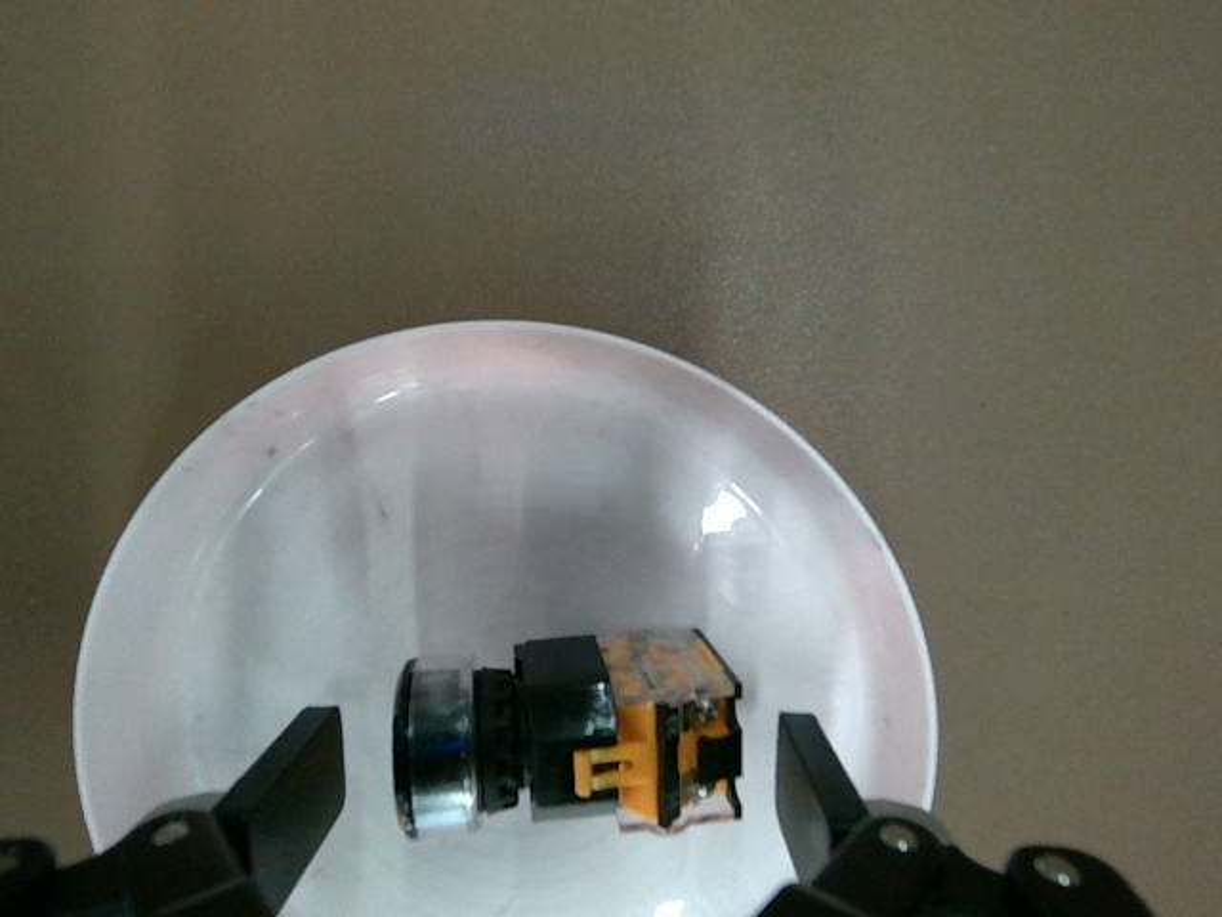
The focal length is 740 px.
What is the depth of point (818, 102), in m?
0.16
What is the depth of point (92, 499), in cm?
17.1
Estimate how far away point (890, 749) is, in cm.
16.7
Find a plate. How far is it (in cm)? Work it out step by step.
Pixel: (468, 488)
Opposite edges: (88, 619), (917, 619)
Span in the image = 917 - 88 = 829 px
Real span ≈ 17.6 cm
Distance = focal length * real span / span in the image = 740 * 17.6 / 829 = 15.7 cm
